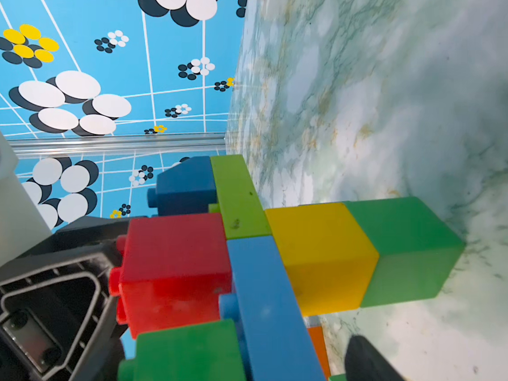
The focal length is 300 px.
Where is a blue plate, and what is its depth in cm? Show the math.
Location: (273, 330)
Endpoints: (241, 352), (307, 332)
Apparent size = sqrt((307 - 241)**2 + (352 - 332)**2) = 69 px
Physical size ~ 1.9 cm
Depth = focal length * physical size / apparent size = 300 * 1.9 / 69 = 8.3 cm
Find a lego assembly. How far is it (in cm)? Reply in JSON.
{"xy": [320, 256], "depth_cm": 11.1}
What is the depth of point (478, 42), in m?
0.11
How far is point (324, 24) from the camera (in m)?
0.21
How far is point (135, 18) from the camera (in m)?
0.54
